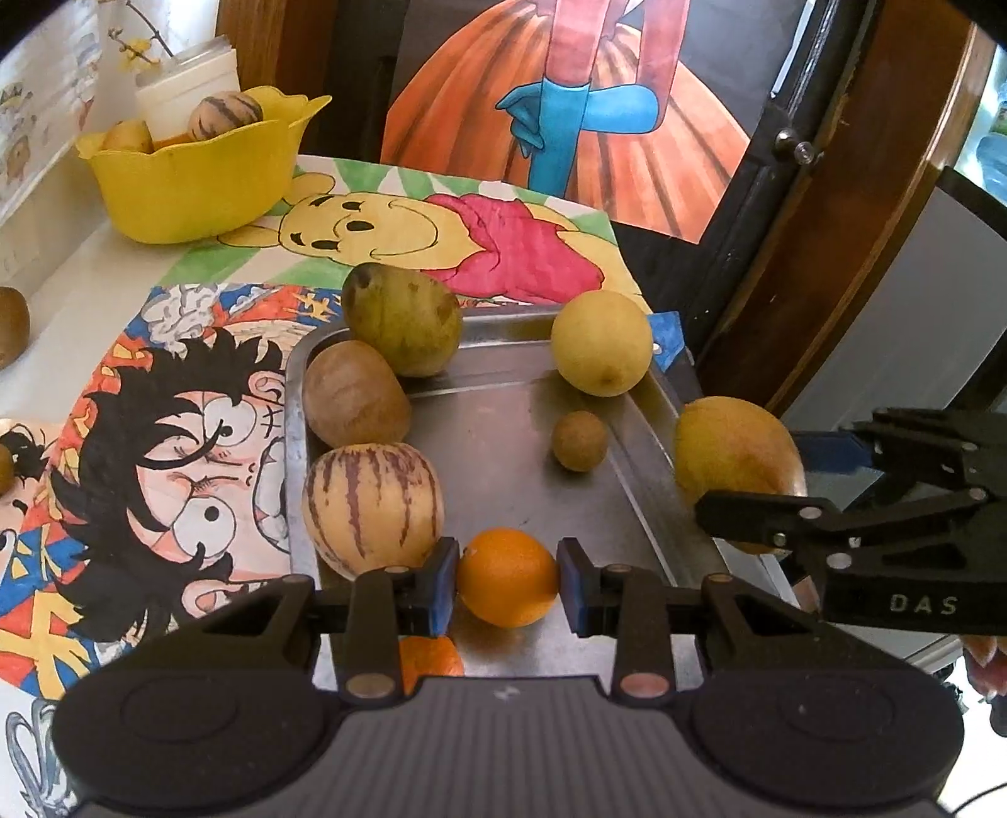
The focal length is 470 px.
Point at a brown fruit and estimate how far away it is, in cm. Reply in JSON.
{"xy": [354, 399], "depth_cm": 17.6}
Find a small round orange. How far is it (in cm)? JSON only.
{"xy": [508, 577], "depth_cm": 13.3}
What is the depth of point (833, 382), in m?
0.609
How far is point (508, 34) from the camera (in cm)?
47.2
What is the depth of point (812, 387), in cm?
65.4
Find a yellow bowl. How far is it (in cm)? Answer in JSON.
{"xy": [190, 191], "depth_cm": 22.9}
